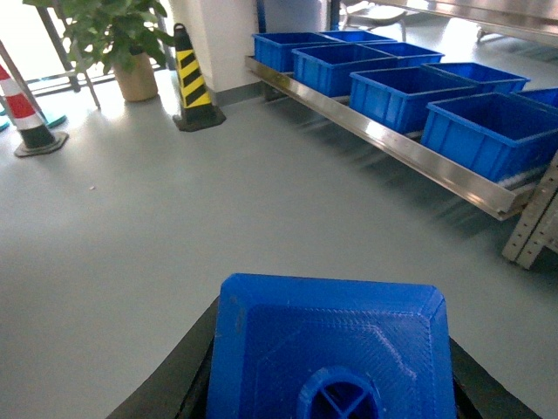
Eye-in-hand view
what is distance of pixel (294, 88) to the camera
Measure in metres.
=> 2.029 m
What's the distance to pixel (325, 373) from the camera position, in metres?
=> 0.062 m
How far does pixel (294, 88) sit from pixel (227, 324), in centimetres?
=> 210.7 cm
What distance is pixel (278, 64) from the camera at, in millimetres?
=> 2126 mm
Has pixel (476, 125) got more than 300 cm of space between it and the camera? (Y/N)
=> N
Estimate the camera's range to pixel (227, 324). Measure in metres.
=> 0.067 m
